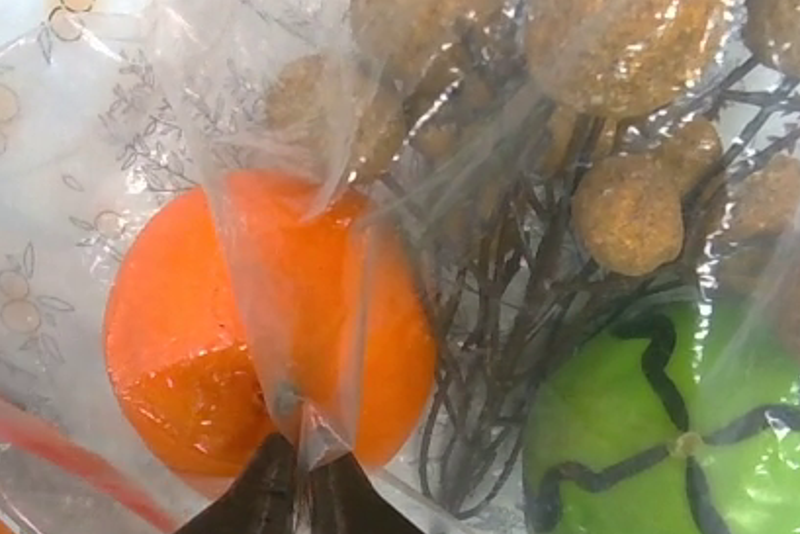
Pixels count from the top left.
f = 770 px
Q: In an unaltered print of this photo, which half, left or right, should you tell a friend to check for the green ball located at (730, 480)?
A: right
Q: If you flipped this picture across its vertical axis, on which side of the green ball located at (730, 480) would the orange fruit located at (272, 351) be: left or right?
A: right
